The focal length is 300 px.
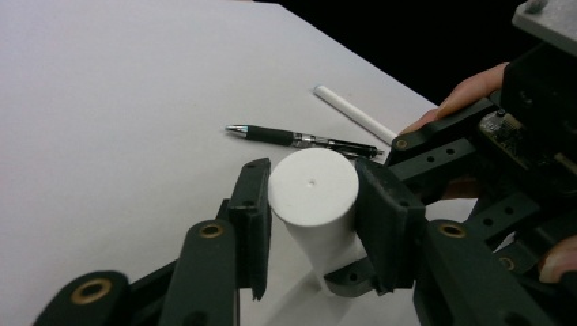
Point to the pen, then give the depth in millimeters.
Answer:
(300, 137), 248 millimeters

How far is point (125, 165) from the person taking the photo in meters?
0.18

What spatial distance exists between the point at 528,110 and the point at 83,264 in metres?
0.21

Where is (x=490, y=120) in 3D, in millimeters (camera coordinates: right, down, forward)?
(100, -21, 144)

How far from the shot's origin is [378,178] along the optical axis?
8.8cm

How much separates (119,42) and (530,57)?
31.5 cm

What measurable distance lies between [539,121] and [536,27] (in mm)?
39

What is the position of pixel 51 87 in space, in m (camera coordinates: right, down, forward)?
(-0.170, -0.055, 0.210)

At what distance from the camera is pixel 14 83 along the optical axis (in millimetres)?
200

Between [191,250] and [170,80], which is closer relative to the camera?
[191,250]

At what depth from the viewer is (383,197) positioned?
3.09 inches

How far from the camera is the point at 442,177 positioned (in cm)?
15.1

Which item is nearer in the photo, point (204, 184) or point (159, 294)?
point (159, 294)

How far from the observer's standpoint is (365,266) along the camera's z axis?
0.408 feet

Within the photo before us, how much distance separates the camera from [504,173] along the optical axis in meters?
0.14

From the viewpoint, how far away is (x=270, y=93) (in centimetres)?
31.6

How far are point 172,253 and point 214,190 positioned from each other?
5.2cm

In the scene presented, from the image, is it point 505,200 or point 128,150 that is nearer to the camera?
point 505,200
